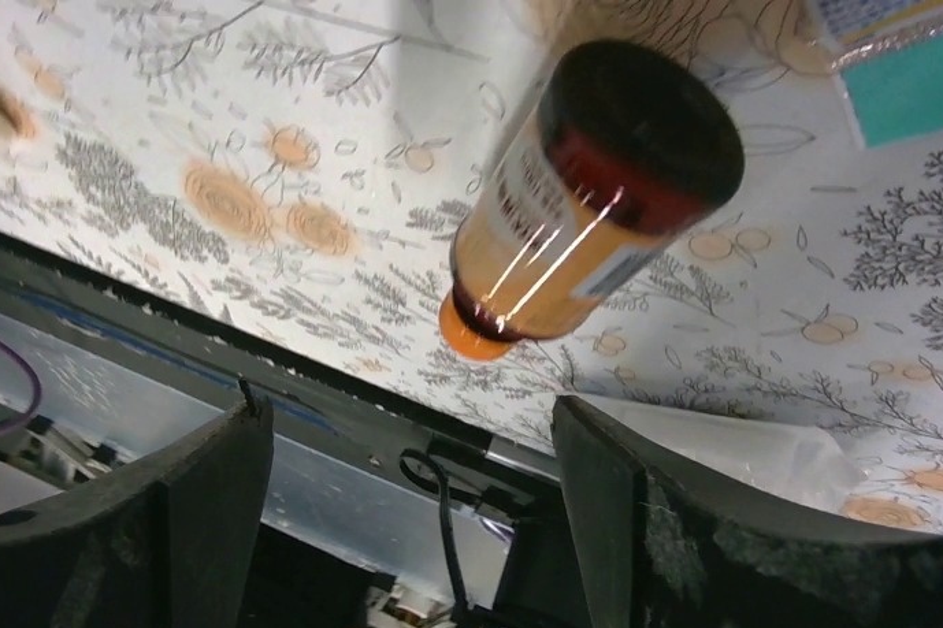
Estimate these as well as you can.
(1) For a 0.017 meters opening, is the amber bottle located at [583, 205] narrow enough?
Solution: No
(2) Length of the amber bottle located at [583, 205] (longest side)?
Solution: Approx. 0.075 meters
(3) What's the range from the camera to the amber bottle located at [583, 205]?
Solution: Approx. 0.118 meters
